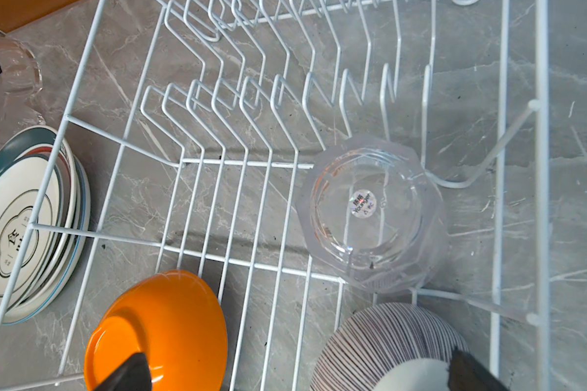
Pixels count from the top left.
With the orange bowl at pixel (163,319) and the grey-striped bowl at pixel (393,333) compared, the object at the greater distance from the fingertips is the orange bowl.
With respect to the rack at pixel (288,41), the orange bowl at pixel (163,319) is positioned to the left in the frame.
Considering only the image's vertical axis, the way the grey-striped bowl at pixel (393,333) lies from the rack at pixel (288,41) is down.
